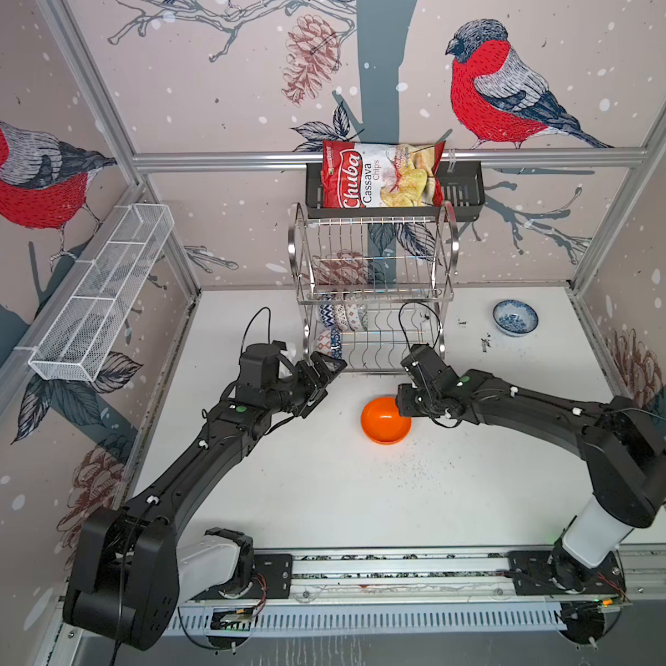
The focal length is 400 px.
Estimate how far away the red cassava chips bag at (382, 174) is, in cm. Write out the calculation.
True size ≈ 14.5 cm
Opposite edges: (382, 140), (382, 209)
Apparent size = 209 - 140 = 69 px
Depth = focal length * true size / apparent size = 400 * 14.5 / 69 = 84.1 cm
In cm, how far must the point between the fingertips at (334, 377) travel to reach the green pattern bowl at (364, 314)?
31.4
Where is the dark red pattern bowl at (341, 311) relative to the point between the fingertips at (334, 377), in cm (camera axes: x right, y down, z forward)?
0.3, -13.9, 16.9
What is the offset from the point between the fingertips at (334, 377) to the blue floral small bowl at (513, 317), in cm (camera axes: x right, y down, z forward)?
48.2, -12.7, 31.0
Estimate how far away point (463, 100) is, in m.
0.906
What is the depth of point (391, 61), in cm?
84.7
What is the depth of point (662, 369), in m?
0.944
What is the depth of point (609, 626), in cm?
69.3
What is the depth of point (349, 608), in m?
0.713
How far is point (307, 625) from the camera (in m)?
0.702
